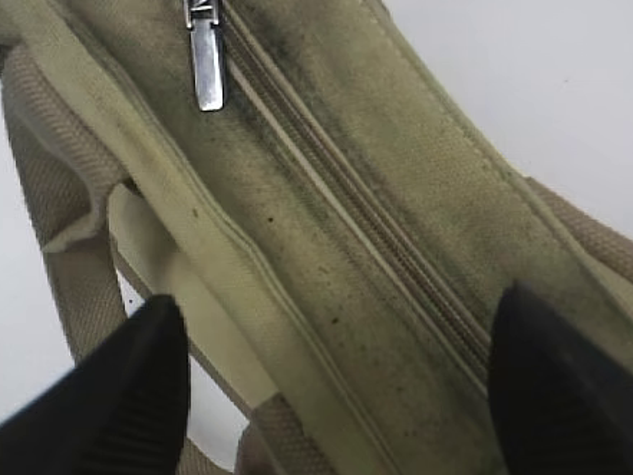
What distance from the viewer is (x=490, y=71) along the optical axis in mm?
362

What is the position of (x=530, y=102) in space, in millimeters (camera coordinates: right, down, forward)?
(113, -71, 365)

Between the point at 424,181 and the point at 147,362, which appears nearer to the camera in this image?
the point at 147,362

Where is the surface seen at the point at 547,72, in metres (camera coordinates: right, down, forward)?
(0.121, -0.086, 0.360)

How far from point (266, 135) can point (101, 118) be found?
0.124 feet

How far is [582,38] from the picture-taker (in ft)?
1.170

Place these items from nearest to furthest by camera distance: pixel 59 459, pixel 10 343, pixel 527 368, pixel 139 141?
pixel 59 459
pixel 527 368
pixel 139 141
pixel 10 343

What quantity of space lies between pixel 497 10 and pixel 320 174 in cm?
23.2

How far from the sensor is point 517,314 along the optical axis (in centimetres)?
10.6

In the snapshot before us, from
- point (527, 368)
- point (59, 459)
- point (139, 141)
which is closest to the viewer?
point (59, 459)

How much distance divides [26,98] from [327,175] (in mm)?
72

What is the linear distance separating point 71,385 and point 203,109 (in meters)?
0.094

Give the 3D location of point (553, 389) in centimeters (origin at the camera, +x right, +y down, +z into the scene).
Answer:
(3.1, 2.0, 9.2)

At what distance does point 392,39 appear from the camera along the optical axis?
0.534 feet

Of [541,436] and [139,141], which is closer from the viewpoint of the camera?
[541,436]

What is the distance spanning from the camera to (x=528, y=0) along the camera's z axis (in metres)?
0.356

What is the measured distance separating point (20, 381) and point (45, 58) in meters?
0.241

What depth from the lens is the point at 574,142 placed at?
1.214ft

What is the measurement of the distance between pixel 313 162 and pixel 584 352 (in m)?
0.091

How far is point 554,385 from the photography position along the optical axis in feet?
0.298

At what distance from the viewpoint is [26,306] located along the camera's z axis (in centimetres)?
36.1

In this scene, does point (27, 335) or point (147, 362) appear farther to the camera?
point (27, 335)

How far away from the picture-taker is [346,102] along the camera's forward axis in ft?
0.549
